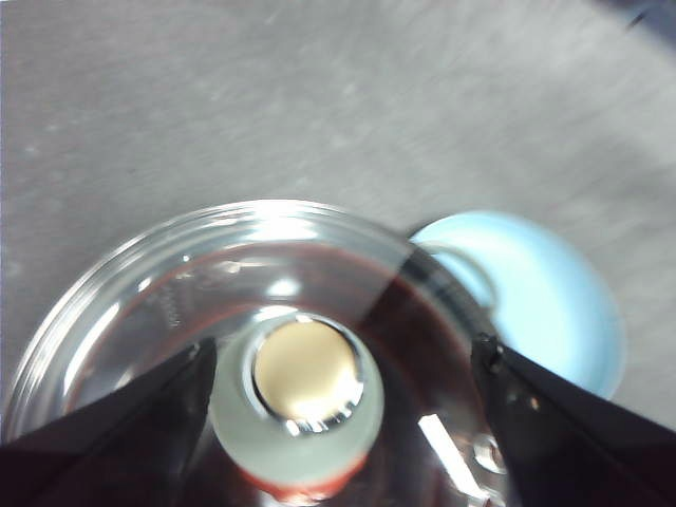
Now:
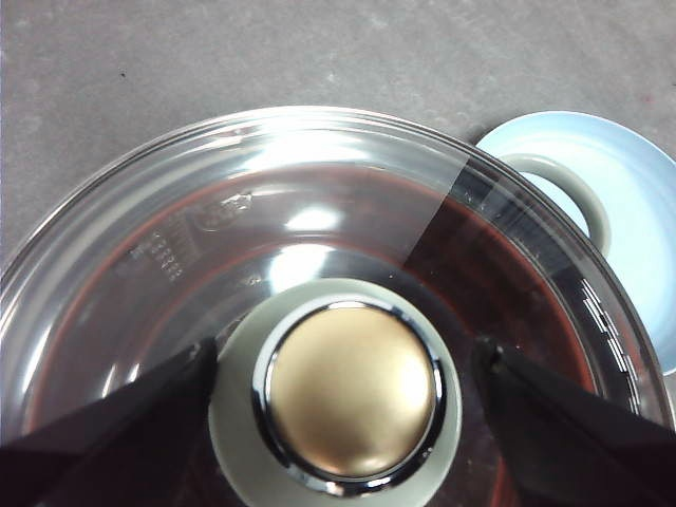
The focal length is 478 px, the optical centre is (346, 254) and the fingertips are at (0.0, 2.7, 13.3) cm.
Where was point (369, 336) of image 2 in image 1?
[318, 339]
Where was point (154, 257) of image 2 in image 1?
[162, 306]
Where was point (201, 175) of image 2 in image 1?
[203, 246]
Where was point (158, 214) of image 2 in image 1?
[169, 274]
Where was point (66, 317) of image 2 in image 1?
[94, 348]
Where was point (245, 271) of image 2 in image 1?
[230, 324]
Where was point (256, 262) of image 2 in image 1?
[239, 317]
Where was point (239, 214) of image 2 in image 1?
[228, 279]
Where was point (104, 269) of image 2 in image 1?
[124, 313]
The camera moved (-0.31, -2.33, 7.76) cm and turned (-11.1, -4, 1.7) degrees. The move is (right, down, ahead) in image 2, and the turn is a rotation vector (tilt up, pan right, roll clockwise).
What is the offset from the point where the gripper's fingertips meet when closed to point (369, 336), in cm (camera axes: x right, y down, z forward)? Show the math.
In image 1: (318, 339)
Lens distortion: small
Without the rotation = (318, 339) rotated by (11.1, 4, -1.7) degrees = (353, 246)
Disparity in y = 246 − 336 = -90 px
Pixels from centre = 246 − 254 = -8 px
Depth = (focal length × move down − pixels from centre × move ahead) / disparity = (478 × (-2.33) − (-8) × 7.76) / (-90) = (-1113.74 − (-62.08)) / (-90) = -1051.66 / (-90) = 11.7 cm
Right of the camera = (x − centre x) × depth / focal length = (369 − 346) × 11.7 / 478 = 0.6 cm
Down from the camera = (y − centre y) × depth / focal length = (336 − 254) × 11.7 / 478 = 2.0 cm
From the fingertips = (right, down, depth) − fingertips = (0.6, 2.0, 11.7) − (0.0, 2.7, 13.3) = (0.6, -0.7, -1.6) cm
Between the fingers? maybe
